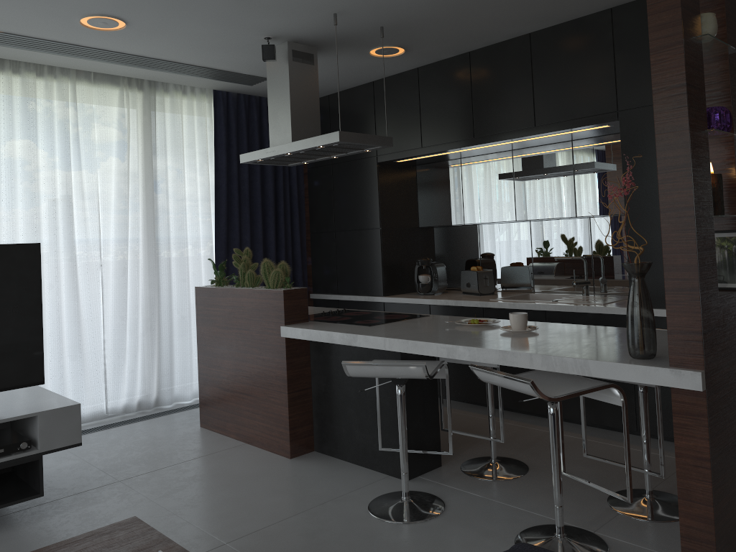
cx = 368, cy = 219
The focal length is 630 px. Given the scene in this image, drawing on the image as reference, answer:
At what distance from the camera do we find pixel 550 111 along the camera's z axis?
13.5 feet

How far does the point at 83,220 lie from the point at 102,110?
843 millimetres

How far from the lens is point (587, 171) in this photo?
4.43 m

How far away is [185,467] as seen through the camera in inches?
140

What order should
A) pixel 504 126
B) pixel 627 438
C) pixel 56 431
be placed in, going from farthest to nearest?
pixel 504 126
pixel 56 431
pixel 627 438

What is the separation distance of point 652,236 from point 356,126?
8.66ft

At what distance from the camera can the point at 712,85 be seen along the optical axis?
2415 mm

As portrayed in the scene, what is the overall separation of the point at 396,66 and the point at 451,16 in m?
1.09

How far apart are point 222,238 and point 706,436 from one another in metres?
4.05

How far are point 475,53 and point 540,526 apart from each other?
3.10 meters

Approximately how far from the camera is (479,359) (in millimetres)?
2625

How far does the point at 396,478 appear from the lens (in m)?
3.26

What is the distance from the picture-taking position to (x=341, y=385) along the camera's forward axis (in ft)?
11.7

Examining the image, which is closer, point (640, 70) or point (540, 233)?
point (640, 70)

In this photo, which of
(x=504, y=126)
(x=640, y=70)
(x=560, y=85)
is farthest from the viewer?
(x=504, y=126)

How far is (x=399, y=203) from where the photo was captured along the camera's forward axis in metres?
5.41

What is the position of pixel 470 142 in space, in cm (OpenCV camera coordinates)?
(74, -55, 456)

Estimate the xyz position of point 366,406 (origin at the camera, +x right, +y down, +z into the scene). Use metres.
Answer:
(-0.01, 1.01, 3.42)

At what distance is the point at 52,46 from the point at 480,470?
11.8 feet

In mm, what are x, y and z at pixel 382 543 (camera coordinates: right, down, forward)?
(57, 1309, 2568)

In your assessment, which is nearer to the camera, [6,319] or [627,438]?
[627,438]

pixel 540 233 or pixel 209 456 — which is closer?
pixel 209 456

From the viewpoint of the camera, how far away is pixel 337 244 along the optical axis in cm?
563
